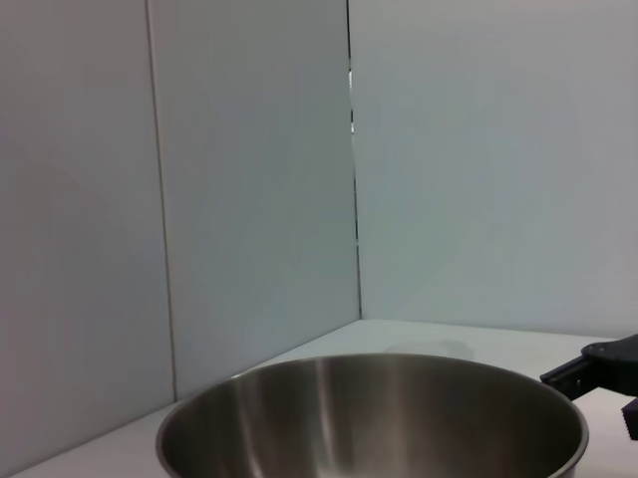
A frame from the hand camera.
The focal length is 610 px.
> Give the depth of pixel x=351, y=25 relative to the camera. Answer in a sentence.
The image puts pixel x=351, y=25 at a depth of 91.8 cm.
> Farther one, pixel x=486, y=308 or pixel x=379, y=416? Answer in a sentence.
Checking pixel x=486, y=308 against pixel x=379, y=416, the farther from the camera turns out to be pixel x=486, y=308.
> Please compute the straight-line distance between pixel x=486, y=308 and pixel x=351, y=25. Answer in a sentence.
The actual distance between pixel x=486, y=308 and pixel x=351, y=25 is close to 46.3 cm.
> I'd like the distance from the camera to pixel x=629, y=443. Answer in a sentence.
In this image, the depth of pixel x=629, y=443 is roughly 47.5 cm.
